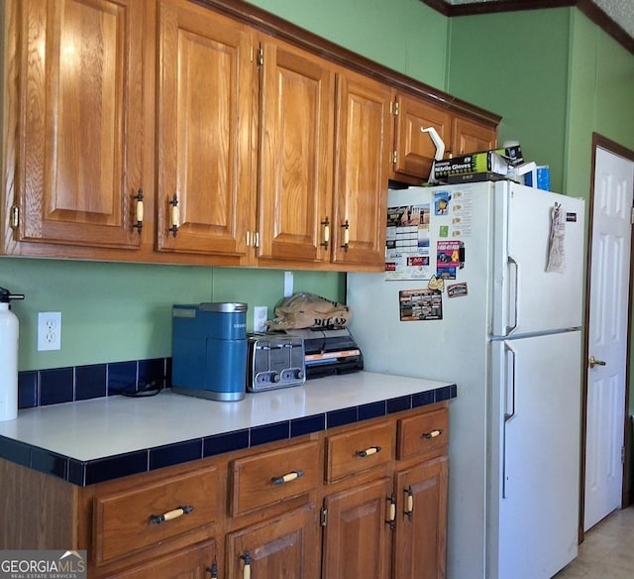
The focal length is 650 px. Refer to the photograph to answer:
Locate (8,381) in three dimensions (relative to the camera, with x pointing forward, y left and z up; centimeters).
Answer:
(172, 82, -24)

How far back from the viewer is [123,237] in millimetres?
1819

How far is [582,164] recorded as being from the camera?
3.42 m

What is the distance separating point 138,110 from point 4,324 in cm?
69

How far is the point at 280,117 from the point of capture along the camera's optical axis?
7.48ft

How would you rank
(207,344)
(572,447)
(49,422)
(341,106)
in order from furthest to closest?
(572,447), (341,106), (207,344), (49,422)

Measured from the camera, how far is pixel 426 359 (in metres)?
2.72

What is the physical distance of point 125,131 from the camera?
1812mm

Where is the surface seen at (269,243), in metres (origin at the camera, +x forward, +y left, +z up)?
(2.25, 0.16, 0.16)

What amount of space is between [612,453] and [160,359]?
2.87 m

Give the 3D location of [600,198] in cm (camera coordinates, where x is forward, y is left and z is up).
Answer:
(362, -158, 50)

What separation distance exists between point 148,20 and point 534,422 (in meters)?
2.11

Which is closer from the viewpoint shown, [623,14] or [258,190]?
[258,190]

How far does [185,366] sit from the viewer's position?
2186 millimetres

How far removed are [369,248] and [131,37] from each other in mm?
1270

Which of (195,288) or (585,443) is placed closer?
(195,288)

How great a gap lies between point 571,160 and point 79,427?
2710 mm

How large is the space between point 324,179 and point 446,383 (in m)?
0.95

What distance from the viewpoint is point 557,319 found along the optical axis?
2.92 meters

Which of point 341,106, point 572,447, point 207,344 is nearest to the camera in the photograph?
point 207,344

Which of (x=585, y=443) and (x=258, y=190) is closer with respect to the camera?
(x=258, y=190)

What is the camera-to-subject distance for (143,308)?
2.23m

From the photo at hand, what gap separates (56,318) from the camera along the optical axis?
77.9 inches
